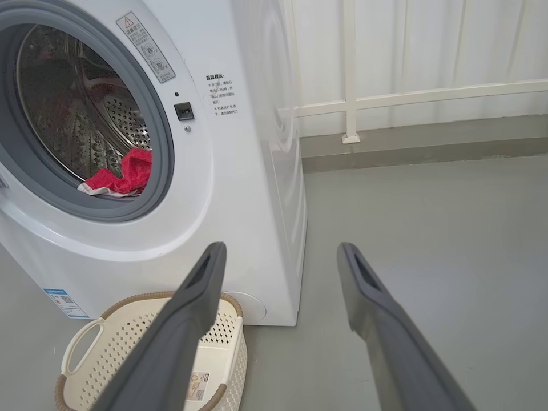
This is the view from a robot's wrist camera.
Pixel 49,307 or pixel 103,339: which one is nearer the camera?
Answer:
It looks like pixel 103,339 is nearer.
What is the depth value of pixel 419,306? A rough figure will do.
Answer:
It's roughly 57 centimeters from the lens.
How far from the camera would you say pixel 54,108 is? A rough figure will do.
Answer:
The depth is 61 centimeters.
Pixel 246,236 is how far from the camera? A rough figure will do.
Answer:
It's 45 centimeters away.
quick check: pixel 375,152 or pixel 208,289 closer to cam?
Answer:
Closer: pixel 208,289
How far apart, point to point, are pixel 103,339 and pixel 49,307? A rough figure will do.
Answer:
41 centimeters
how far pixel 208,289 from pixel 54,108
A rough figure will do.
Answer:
~75 centimeters
